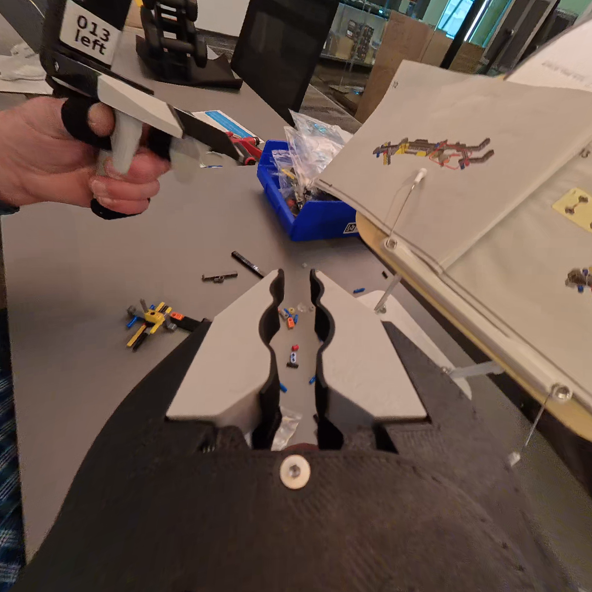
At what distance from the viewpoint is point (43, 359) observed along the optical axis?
289 mm

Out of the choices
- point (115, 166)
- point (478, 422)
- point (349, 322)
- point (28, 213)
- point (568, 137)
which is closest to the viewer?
point (478, 422)

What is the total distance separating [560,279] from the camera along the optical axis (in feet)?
0.728

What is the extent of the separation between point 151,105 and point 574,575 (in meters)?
0.613

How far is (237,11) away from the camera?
148.19 inches

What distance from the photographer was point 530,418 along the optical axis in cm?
39.2

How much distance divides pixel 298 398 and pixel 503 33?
2.304 m

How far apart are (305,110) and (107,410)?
3525mm

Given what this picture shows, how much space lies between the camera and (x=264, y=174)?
21.32 inches

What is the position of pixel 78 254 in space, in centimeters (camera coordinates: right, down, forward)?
(-32.1, -6.2, 38.0)

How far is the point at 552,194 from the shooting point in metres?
0.234

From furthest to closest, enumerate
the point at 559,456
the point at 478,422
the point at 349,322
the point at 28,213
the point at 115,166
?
the point at 28,213 > the point at 559,456 > the point at 115,166 > the point at 349,322 > the point at 478,422

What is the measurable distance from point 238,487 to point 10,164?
33.9 centimetres

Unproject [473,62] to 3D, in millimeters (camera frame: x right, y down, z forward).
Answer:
(1968, -2580, 2789)

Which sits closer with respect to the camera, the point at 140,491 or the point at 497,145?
the point at 140,491

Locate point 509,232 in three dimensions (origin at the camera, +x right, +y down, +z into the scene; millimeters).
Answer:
(207, -61, 242)

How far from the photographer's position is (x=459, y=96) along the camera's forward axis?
0.945 feet

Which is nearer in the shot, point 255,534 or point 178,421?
point 255,534

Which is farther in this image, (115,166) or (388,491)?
(115,166)

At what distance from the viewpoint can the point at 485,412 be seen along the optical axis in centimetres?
38.0

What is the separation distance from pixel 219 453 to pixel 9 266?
18.67 inches

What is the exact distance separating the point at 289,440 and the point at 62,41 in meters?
0.424

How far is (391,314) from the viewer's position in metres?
0.451
